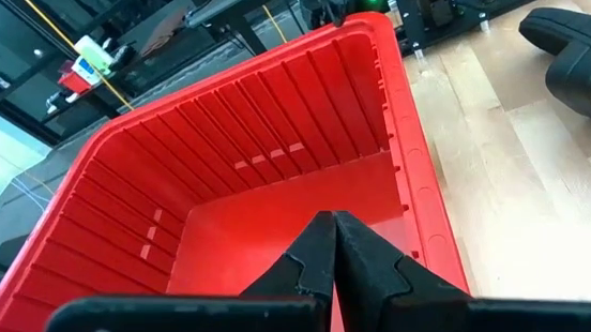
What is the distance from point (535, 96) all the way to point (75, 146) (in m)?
4.606

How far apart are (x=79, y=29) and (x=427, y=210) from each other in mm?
4561

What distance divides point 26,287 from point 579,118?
643 millimetres

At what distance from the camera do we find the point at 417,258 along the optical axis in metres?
0.184

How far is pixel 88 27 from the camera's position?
12.074 feet

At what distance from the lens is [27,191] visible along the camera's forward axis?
3982 millimetres

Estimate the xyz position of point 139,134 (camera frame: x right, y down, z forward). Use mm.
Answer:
(-225, -46, 502)

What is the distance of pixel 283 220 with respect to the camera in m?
0.513

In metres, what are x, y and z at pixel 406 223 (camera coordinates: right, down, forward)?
(0.065, 0.034, 0.202)

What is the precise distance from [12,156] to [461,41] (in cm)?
535.3

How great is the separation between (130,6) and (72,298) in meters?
3.925

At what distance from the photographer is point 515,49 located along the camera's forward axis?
50.2cm

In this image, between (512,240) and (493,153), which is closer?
(512,240)

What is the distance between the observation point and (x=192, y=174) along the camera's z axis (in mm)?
560

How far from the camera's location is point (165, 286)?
533 mm

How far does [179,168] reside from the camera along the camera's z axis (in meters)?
0.553

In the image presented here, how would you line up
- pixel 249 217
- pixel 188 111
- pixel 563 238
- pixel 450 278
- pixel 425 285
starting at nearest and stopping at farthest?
pixel 425 285 < pixel 450 278 < pixel 563 238 < pixel 188 111 < pixel 249 217

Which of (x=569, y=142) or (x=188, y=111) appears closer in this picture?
(x=569, y=142)

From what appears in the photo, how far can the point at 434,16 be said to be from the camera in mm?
574

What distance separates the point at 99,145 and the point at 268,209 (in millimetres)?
260

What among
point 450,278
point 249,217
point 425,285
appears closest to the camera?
point 425,285

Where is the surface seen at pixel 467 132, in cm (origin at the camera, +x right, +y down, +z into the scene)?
(23.3, -4.6, 46.3)
